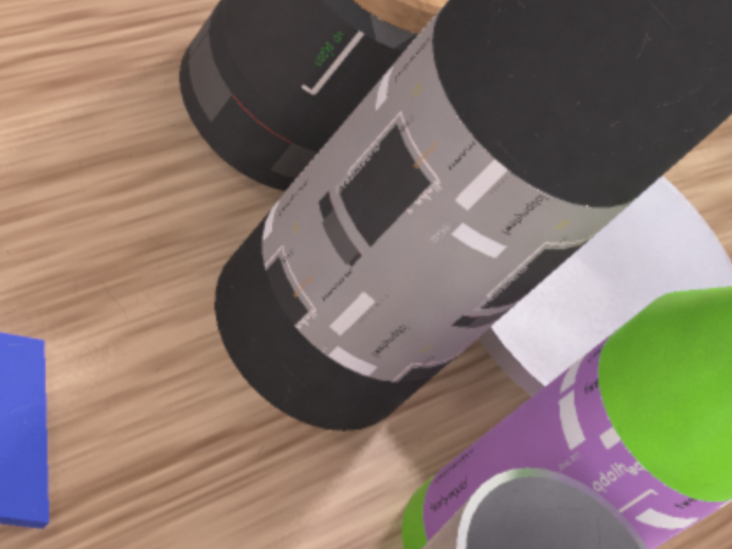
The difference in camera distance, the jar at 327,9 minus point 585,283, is -5.5 inches.
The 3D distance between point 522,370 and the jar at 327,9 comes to 6.2 inches.
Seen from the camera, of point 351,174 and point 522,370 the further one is point 522,370.
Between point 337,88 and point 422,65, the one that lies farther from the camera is point 337,88.
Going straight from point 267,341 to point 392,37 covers 4.7 inches.
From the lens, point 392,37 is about 23.7 inches away.
